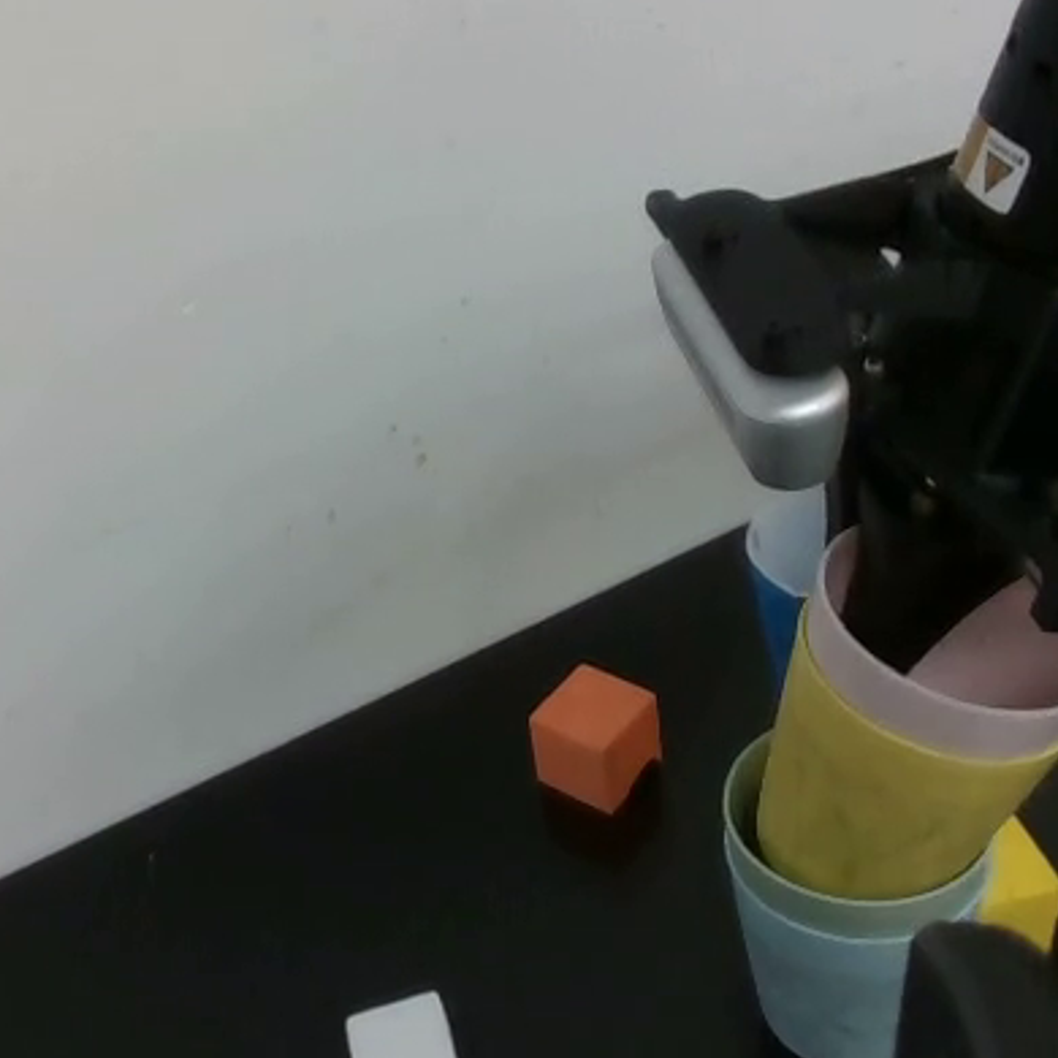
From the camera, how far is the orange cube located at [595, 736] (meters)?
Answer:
0.64
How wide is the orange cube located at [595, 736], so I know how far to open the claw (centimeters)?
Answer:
5
